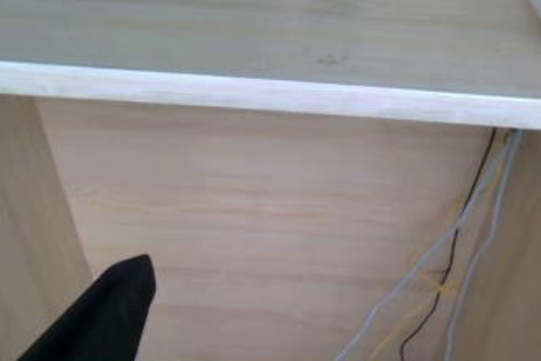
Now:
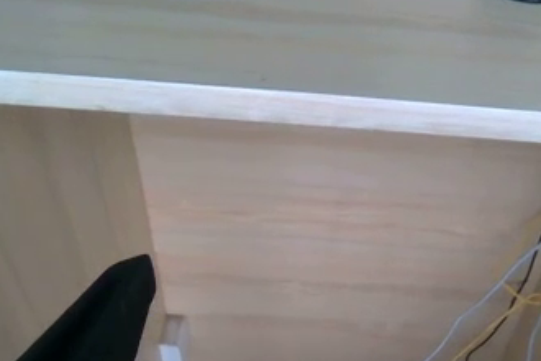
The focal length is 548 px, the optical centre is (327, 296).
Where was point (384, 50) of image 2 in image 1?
[123, 16]
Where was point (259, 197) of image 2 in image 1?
[173, 185]
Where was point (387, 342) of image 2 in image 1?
[322, 332]
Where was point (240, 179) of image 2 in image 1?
[151, 167]
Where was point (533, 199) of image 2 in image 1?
[447, 186]
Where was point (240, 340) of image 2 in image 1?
[174, 330]
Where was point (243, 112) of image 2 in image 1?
out of view
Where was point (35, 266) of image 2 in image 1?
out of view
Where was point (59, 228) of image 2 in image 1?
out of view
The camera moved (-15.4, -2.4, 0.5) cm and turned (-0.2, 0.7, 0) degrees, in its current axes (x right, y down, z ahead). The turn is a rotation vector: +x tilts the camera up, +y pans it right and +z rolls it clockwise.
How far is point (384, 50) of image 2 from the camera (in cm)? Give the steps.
Match in image 1: (123, 16)
Lens distortion: small
With the camera's turn undone = (123, 16) rotated by (0.2, -0.7, 0) degrees = (115, 12)
Shift in x = 115 − 384 = -269 px
Pixels from centre = 115 − 327 = -212 px
Depth = (focal length × move right − pixels from centre × move ahead) ÷ shift = (548 × (-15.4) − (-212) × 0.5) ÷ (-269) = (-8439.2 − (-106)) ÷ (-269) = -8333.2 ÷ (-269) = 31.0 cm
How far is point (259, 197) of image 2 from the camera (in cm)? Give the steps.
Match in image 1: (173, 185)
Lens distortion: small
With the camera's turn undone = (173, 185) rotated by (0.2, -0.7, 0) degrees = (166, 183)
Shift in x = 166 − 259 = -93 px
Pixels from centre = 166 − 327 = -161 px
Depth = (focal length × move right − pixels from centre × move ahead) ÷ shift = (548 × (-15.4) − (-161) × 0.5) ÷ (-93) = (-8439.2 − (-80.5)) ÷ (-93) = -8358.7 ÷ (-93) = 89.9 cm
